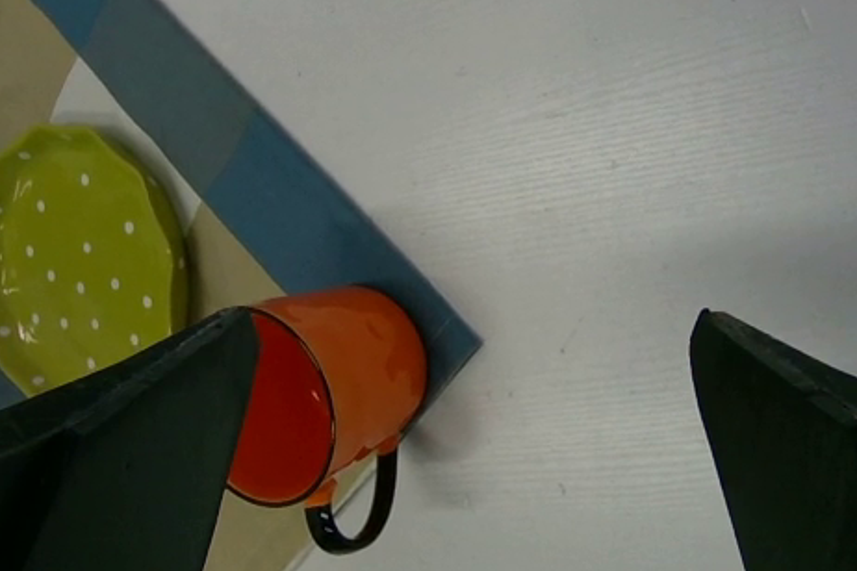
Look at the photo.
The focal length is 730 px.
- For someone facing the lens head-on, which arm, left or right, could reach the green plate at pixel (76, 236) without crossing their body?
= right
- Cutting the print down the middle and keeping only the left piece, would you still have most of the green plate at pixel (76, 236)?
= yes
